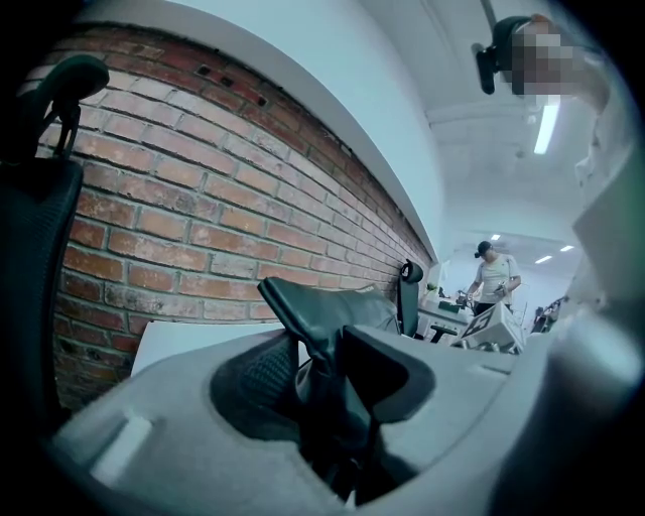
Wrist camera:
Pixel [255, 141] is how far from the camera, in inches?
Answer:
12.9 inches.
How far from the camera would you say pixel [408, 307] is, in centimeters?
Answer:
99.1 centimeters.
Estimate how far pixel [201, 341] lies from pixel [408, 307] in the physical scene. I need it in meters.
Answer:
1.177 meters.
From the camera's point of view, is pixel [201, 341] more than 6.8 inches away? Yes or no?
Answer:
Yes.
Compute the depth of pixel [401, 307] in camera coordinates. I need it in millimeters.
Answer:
909 millimeters.
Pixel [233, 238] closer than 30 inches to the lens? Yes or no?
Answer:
Yes.
